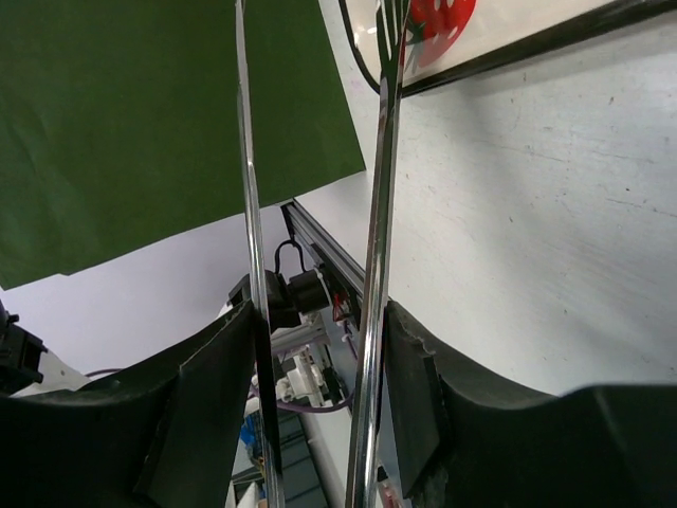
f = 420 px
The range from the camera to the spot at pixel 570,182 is 5.5 inches.
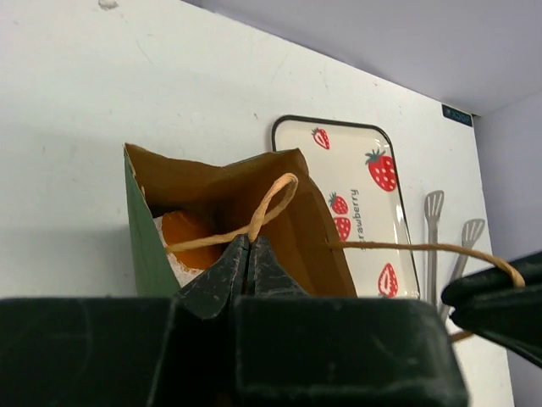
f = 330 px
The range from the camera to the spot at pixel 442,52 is 24.6 inches.
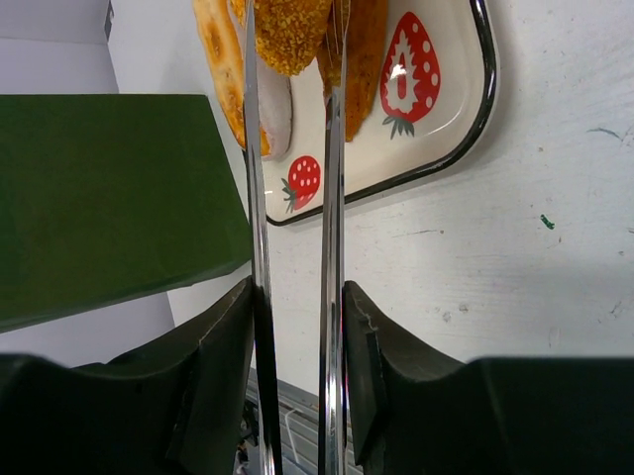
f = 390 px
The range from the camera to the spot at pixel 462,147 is 7.8 inches.
